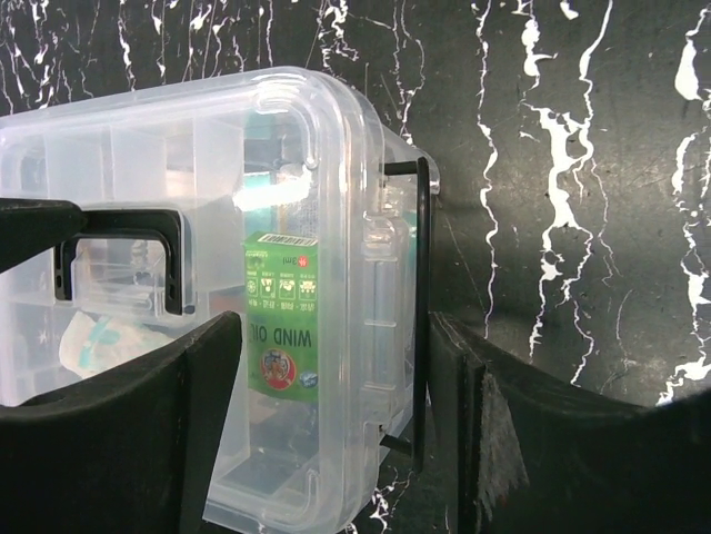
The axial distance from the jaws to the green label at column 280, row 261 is 1.7 centimeters.
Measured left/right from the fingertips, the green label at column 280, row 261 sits 1.8 centimeters left.
